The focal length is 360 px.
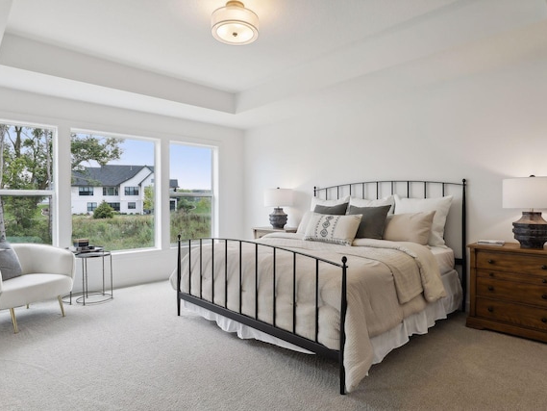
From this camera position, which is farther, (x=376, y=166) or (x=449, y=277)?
(x=376, y=166)

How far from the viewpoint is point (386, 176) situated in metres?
4.12

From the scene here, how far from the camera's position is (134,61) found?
3648mm

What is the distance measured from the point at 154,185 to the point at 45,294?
216 centimetres

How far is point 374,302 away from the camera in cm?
220

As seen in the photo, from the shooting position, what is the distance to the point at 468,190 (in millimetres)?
3517

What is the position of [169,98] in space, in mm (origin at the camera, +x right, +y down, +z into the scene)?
(-1192, -1225, 4134)

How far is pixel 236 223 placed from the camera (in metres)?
5.84

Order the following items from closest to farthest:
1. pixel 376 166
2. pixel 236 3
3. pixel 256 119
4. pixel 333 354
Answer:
pixel 333 354 → pixel 236 3 → pixel 376 166 → pixel 256 119

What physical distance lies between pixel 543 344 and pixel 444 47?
2.38 m

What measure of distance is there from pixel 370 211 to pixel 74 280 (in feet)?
11.2

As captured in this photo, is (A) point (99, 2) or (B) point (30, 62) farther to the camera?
(B) point (30, 62)

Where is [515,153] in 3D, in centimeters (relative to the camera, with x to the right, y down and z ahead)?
(218, -47, 324)

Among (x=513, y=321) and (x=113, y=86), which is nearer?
(x=513, y=321)

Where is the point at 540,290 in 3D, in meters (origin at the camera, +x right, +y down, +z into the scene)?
(2.02, 0.64, 2.72)

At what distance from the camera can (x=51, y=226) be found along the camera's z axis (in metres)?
4.12

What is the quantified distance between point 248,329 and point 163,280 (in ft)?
8.40

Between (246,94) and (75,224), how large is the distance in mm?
2625

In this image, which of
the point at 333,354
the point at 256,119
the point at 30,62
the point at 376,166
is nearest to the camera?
the point at 333,354

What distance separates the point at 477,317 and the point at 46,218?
14.7 ft

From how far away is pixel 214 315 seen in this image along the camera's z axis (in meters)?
3.06

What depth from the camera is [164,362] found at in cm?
244

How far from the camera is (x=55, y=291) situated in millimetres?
3272
